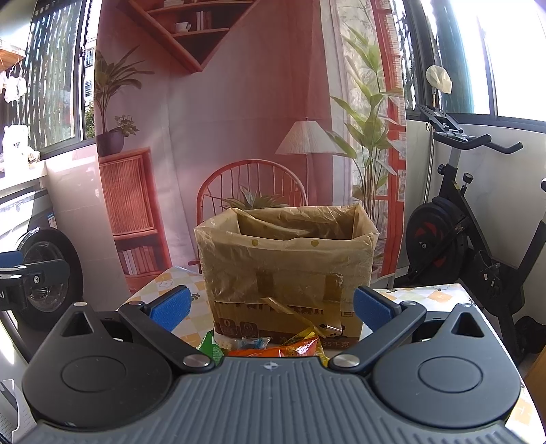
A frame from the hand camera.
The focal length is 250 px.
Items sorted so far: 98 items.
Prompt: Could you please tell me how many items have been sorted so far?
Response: So far, 98 items have been sorted.

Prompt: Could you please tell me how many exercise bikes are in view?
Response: One exercise bike

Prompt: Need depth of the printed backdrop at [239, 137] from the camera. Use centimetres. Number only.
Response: 81.5

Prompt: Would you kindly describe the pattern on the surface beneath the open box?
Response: It has a checked pattern of white and orange-tan squares.

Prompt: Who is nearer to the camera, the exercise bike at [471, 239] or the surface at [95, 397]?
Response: surface at [95, 397]

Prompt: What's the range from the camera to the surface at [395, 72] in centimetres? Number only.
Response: 85.7

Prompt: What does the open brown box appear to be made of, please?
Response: Cardboard

